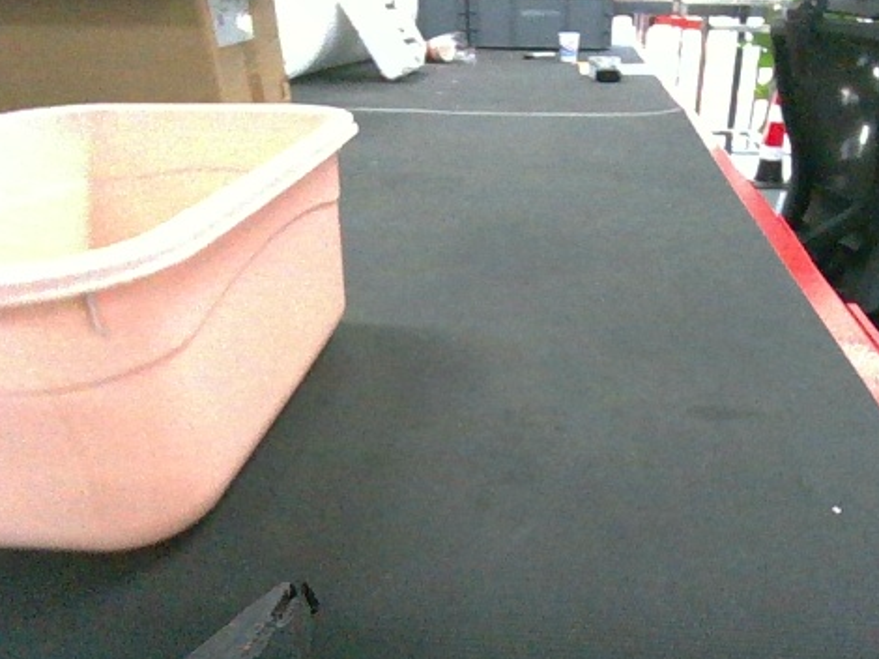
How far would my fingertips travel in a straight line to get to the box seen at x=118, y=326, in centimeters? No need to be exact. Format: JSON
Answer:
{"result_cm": 24}
